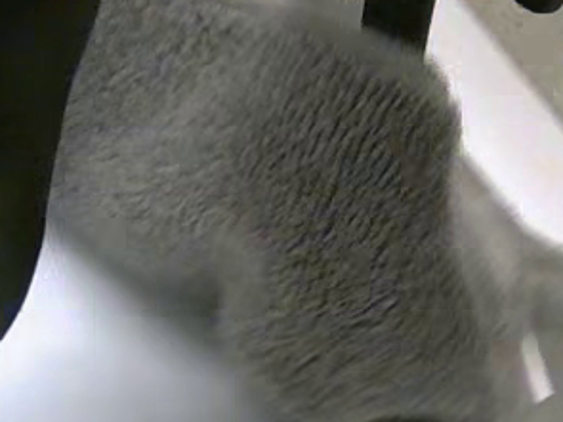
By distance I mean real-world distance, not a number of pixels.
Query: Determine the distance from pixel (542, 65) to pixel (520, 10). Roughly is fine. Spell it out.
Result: Sixty-eight millimetres.
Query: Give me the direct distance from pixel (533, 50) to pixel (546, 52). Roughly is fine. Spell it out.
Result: Sixteen millimetres.
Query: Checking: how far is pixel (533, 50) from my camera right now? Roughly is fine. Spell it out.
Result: Seven hundred fifty-eight millimetres.
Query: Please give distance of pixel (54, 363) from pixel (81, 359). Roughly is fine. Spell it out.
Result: Ten millimetres.
